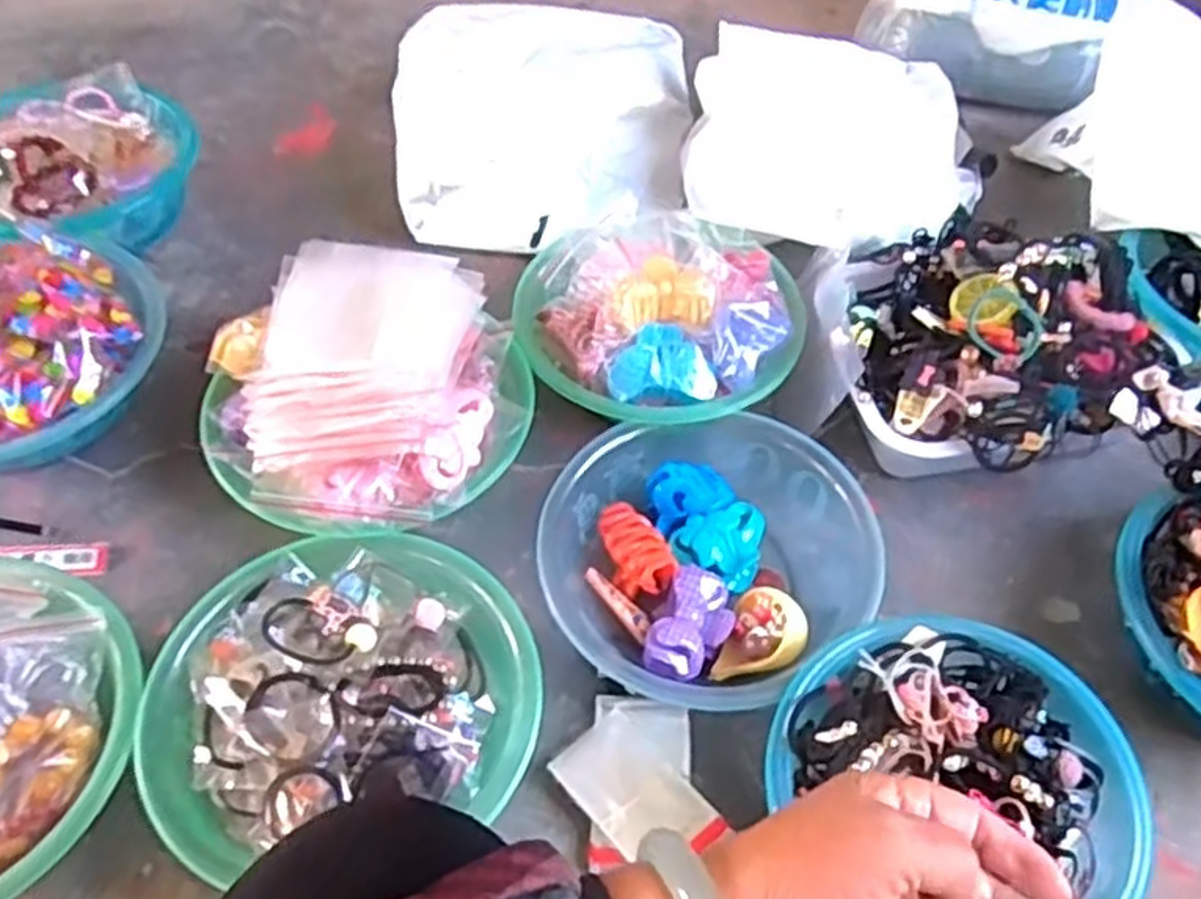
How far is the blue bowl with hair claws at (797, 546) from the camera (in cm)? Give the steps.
Edges: (535, 562), (887, 562)
True span: about 25.9 cm
Apparent span = 887 - 535 = 352 px
Focal length: about 960 px
Distance = focal length * true span / apparent span = 960 * 25.9 / 352 = 70.6 cm
